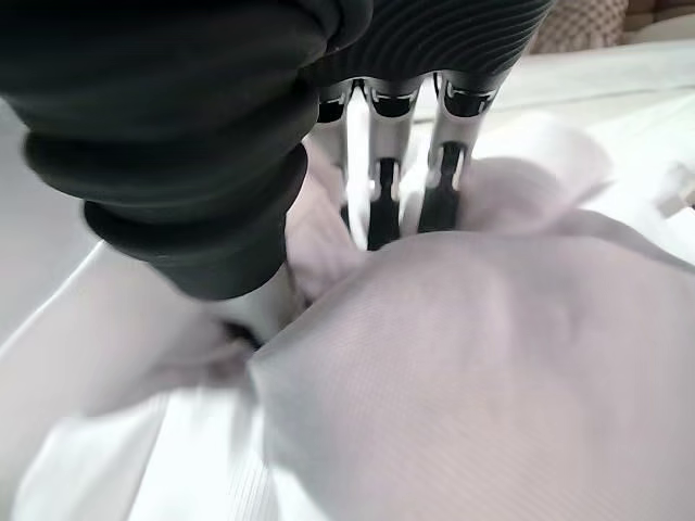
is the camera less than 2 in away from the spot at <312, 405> No.
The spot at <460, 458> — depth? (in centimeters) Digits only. 8.3
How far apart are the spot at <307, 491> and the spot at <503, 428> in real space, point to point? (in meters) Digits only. 0.052
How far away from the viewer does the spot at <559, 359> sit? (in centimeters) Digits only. 10.1
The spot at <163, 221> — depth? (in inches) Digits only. 2.4
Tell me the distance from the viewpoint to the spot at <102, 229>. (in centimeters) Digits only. 6.3
